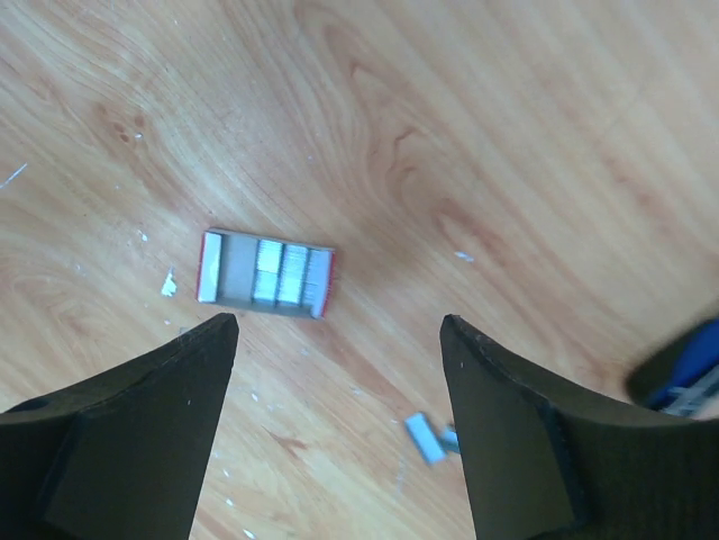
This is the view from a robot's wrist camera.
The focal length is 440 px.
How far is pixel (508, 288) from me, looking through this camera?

Somewhere near 0.241 meters.

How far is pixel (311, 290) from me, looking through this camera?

Somewhere near 0.230 meters.

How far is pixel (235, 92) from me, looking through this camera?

Somewhere near 0.214 meters.

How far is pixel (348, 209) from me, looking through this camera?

Somewhere near 0.229 meters.

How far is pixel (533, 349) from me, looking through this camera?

Somewhere near 0.251 meters.

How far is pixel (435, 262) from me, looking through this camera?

Somewhere near 0.237 meters.

